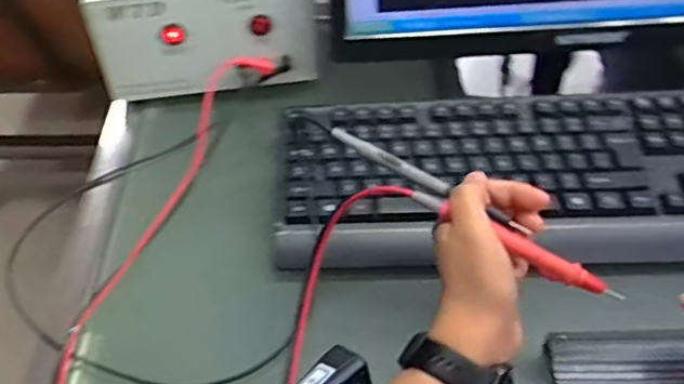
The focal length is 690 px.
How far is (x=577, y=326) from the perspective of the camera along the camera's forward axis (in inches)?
19.01

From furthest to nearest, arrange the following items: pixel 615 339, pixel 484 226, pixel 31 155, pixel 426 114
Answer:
pixel 31 155 > pixel 426 114 > pixel 615 339 > pixel 484 226

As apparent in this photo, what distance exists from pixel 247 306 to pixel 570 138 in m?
0.340

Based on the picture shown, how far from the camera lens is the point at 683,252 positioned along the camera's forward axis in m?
0.547

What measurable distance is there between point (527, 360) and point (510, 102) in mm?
239

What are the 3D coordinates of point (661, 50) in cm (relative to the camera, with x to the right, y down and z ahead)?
(29.8, -13.2, 68.3)

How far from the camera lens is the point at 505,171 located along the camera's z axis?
0.569 m

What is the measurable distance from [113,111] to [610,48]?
1.586 ft

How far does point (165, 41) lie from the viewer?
63.2 cm

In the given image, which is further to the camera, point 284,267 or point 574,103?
point 574,103

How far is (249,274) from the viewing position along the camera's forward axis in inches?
26.89

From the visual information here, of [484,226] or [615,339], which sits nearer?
[484,226]

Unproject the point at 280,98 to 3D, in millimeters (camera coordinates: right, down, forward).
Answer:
(-62, -93, 694)

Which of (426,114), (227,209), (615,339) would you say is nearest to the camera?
(615,339)

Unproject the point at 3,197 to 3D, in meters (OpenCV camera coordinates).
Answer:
(-0.813, 0.012, 1.587)

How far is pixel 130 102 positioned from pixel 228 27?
0.142 metres

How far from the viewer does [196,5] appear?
620 millimetres

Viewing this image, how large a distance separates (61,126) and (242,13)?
144.6 cm

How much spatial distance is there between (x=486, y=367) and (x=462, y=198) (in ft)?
0.335

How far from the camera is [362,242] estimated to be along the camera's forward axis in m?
0.539

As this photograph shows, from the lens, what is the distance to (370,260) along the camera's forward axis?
53.9 cm

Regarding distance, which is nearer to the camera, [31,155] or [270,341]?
[270,341]

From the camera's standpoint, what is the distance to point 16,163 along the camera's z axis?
1.505 m
